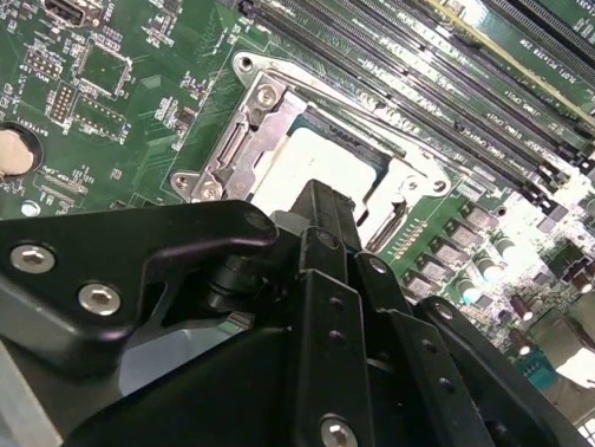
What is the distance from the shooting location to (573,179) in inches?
7.26

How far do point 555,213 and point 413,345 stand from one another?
0.419ft

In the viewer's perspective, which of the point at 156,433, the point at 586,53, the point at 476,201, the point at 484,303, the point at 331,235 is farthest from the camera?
the point at 484,303

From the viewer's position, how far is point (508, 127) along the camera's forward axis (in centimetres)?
19.1

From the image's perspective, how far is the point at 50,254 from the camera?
0.245ft

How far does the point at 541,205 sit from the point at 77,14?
0.622ft

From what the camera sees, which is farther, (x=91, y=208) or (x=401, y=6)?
(x=91, y=208)

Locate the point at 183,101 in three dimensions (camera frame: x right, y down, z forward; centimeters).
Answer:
(-4.5, -4.8, 18.5)

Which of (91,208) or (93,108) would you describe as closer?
(93,108)

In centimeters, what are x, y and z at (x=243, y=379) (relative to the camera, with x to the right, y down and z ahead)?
(-0.9, 2.6, 7.6)

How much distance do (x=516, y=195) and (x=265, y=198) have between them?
110 millimetres

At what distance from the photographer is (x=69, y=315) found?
0.219 feet

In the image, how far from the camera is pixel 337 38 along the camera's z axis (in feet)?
0.568

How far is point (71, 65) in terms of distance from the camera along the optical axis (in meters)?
0.179

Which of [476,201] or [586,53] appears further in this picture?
[476,201]

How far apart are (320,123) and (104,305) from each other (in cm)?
13.1

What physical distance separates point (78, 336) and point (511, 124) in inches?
7.07

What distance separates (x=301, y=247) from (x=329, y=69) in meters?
0.089

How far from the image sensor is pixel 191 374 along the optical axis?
7.3 centimetres

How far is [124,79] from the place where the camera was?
0.181 metres

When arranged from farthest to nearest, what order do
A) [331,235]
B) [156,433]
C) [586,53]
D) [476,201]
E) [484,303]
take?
[484,303] > [476,201] > [586,53] > [331,235] > [156,433]

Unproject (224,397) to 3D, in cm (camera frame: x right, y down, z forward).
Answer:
(-1.1, 2.7, 7.1)

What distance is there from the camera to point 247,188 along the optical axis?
0.195 meters
